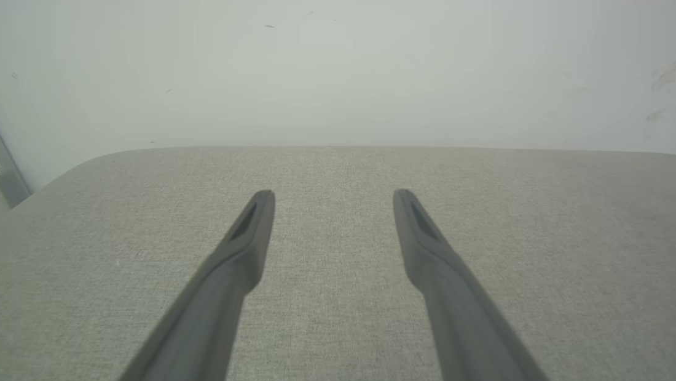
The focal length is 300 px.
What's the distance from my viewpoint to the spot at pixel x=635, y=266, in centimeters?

Roughly 25.8 centimeters from the viewpoint.

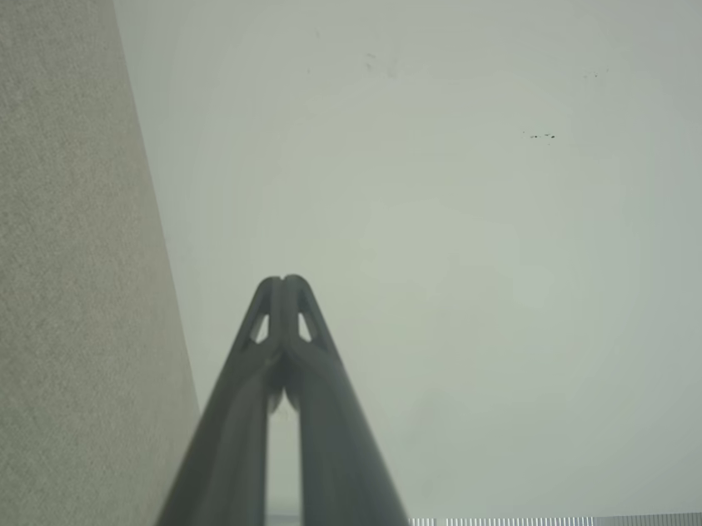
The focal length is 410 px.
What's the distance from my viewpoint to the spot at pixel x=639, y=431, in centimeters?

Roughly 96.3 centimeters from the viewpoint.

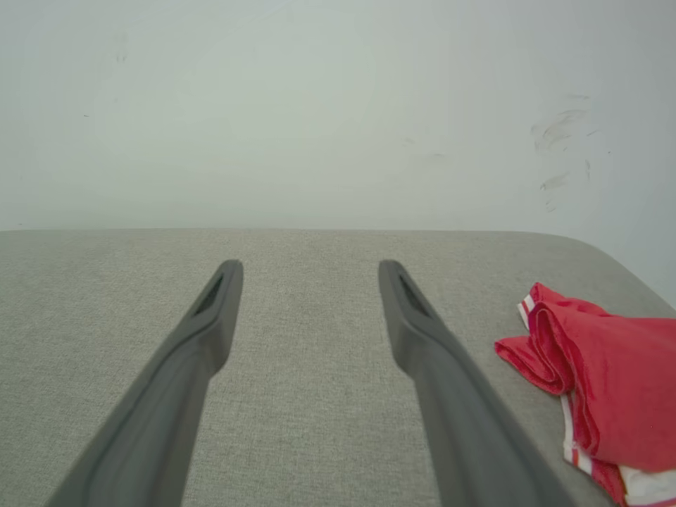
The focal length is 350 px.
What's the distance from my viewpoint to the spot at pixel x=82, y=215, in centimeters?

Roughly 70.9 centimeters from the viewpoint.

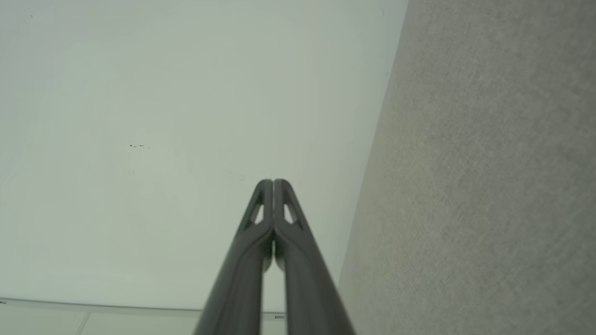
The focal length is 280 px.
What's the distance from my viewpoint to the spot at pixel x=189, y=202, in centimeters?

Roughly 75.8 centimeters from the viewpoint.

